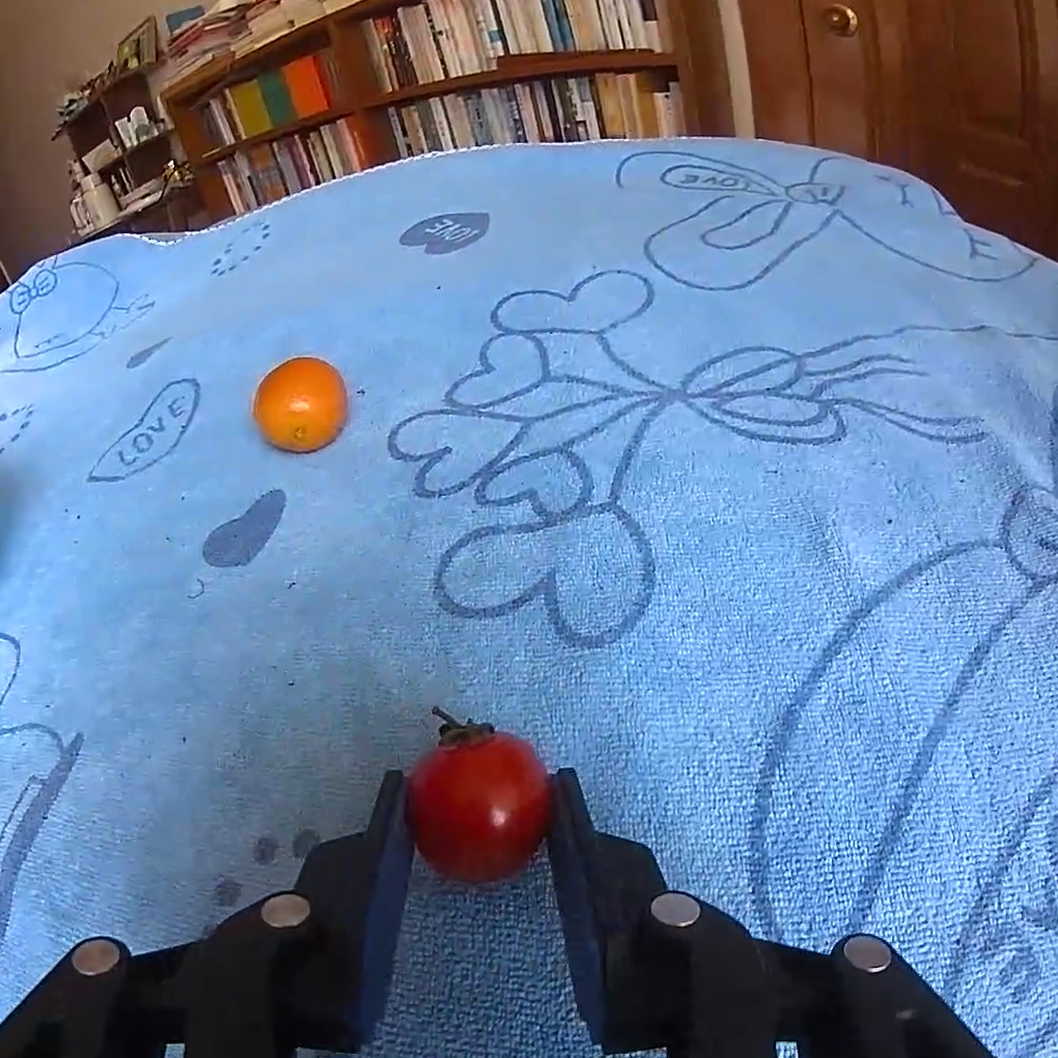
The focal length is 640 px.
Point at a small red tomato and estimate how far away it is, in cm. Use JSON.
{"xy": [476, 801], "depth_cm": 10.7}
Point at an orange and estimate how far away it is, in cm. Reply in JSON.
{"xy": [304, 393], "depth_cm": 22.1}
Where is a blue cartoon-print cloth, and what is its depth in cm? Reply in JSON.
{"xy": [735, 477], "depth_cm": 17.9}
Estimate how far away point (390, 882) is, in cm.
9.2
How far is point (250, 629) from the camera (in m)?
0.185
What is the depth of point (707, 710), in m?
0.138
